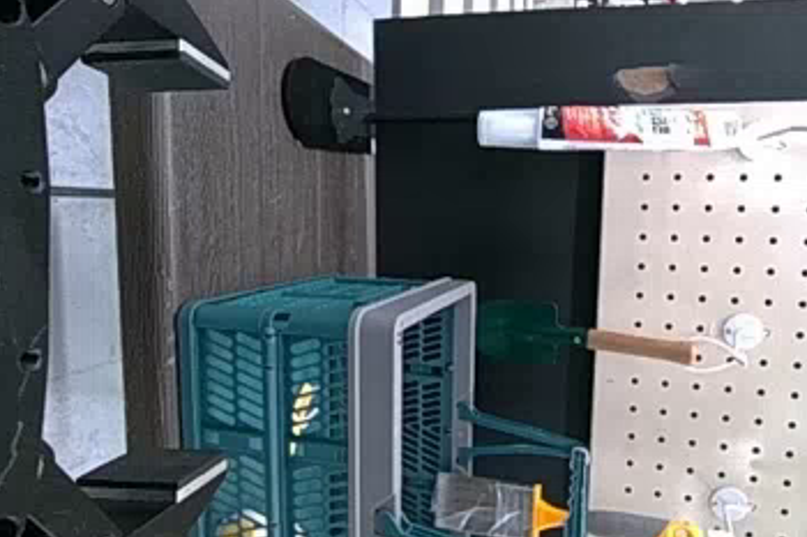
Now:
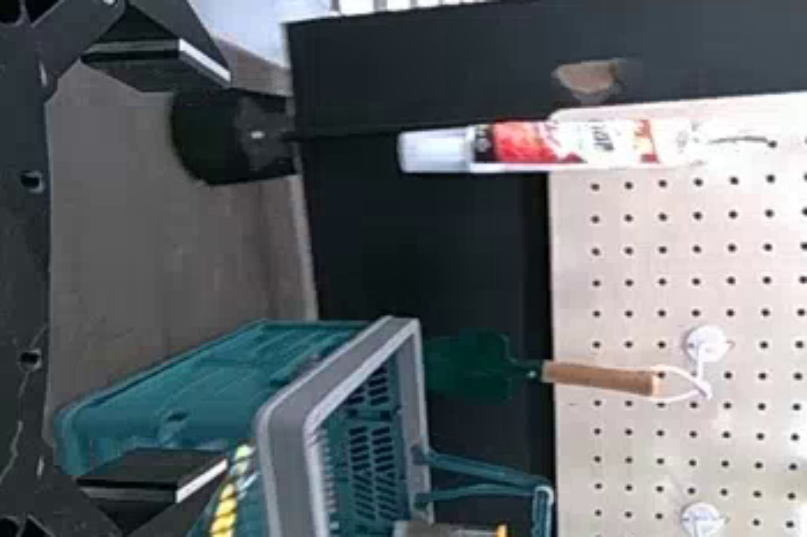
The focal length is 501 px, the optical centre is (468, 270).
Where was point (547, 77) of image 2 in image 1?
[607, 79]
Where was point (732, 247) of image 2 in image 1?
[773, 240]
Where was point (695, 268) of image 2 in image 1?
[736, 258]
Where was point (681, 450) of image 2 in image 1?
[714, 433]
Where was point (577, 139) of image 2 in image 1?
[636, 122]
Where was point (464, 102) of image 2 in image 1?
[527, 95]
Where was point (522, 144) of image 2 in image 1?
[586, 123]
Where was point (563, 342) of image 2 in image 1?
[607, 321]
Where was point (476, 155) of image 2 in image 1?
[544, 132]
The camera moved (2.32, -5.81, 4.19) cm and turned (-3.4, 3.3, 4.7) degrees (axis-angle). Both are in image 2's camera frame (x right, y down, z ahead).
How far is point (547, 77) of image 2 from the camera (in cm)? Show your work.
Match in image 1: (607, 79)
Lens distortion: small
Without the rotation = (607, 79) rotated by (3.4, -3.3, -4.7) degrees = (562, 37)
Parallax in y = 37 − 77 = -40 px
Pixels from centre = 37 − 270 = -233 px
Depth = (focal length × move down − pixels from centre × move ahead) / parallax = (501 × (-5.81) − (-233) × 4.19) / (-40) = (-2910.81 − (-976.27)) / (-40) = -1934.54 / (-40) = 48.4 cm
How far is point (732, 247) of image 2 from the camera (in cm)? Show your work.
Match in image 1: (773, 240)
Lens distortion: small
Without the rotation = (773, 240) rotated by (3.4, -3.3, -4.7) degrees = (732, 188)
Parallax in y = 188 − 247 = -59 px
Pixels from centre = 188 − 270 = -82 px
Depth = (focal length × move down − pixels from centre × move ahead) / parallax = (501 × (-5.81) − (-82) × 4.19) / (-59) = (-2910.81 − (-343.58)) / (-59) = -2567.23 / (-59) = 43.5 cm
